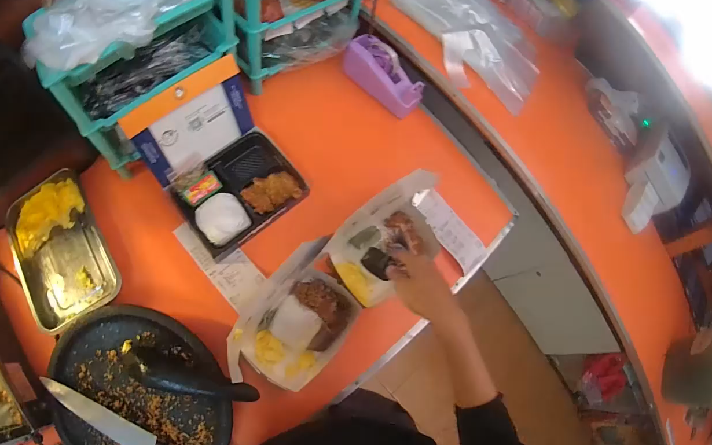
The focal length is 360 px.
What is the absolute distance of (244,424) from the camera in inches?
21.04

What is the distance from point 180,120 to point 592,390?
1931 mm

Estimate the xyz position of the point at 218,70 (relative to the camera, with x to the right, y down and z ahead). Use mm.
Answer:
(-219, -252, 518)

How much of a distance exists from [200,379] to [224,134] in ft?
1.44

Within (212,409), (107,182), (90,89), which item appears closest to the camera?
(90,89)

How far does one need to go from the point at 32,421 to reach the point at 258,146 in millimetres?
705

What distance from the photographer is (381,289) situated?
65.8 cm

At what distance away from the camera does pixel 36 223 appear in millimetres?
498

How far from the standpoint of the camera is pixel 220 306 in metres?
0.57

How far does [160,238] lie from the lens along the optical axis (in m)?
0.59

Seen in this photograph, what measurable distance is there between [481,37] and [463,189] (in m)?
0.42

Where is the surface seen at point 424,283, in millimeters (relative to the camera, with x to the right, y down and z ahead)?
(88, 77, 446)

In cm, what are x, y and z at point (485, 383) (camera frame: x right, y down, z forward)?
(16.6, 19.5, 38.5)

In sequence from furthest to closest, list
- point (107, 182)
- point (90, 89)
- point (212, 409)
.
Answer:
point (107, 182) → point (212, 409) → point (90, 89)

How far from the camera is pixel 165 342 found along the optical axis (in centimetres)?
50.6

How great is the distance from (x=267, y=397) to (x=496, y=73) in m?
0.86

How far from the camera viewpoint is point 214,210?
0.59 m

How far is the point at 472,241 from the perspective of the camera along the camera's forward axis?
0.73 meters

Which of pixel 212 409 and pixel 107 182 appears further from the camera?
pixel 107 182

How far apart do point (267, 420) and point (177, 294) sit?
0.907 ft

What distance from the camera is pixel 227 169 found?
64.4cm
